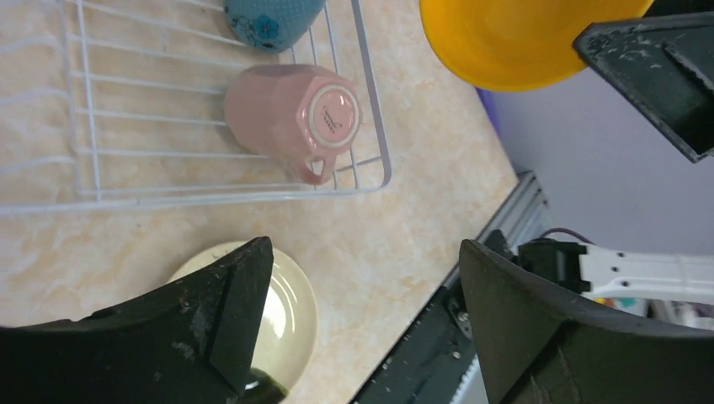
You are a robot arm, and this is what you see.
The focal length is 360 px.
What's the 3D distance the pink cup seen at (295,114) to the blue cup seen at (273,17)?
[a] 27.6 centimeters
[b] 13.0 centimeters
b
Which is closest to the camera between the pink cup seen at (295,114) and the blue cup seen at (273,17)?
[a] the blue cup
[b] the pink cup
b
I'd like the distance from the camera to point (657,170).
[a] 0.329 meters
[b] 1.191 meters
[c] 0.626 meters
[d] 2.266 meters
c
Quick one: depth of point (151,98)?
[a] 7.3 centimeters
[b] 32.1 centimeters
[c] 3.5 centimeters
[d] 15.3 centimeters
b
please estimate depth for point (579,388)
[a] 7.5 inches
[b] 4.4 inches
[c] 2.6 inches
c
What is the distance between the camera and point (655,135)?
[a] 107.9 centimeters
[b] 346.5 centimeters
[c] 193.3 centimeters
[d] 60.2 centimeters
d
